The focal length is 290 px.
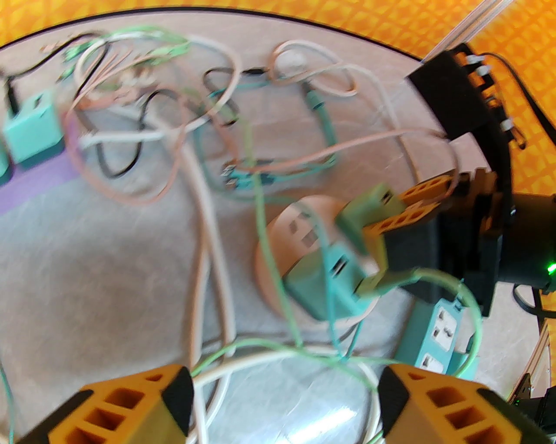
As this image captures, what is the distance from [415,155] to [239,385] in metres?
0.348

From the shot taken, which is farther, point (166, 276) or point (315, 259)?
point (166, 276)

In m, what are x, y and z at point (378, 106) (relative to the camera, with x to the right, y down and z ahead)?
(0.141, -0.175, 0.365)

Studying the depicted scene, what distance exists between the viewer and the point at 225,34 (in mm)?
308

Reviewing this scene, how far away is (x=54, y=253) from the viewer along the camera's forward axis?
0.160 metres

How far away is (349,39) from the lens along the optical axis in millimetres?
432

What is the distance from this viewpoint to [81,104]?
19.9 centimetres

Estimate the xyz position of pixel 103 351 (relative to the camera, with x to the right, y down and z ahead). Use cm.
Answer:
(-11.6, 8.0, 15.4)

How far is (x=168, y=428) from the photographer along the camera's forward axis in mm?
67

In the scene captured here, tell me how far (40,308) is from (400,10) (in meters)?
0.712

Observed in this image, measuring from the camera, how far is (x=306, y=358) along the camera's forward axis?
20.5 cm

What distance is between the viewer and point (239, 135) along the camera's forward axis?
0.834 ft

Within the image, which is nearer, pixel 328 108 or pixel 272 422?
pixel 272 422

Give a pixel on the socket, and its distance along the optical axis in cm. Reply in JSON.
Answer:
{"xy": [299, 226], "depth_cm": 21.2}

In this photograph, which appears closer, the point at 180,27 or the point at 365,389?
the point at 365,389

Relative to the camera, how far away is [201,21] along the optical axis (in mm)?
304

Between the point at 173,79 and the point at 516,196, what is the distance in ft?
1.007

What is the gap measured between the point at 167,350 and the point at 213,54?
306 mm
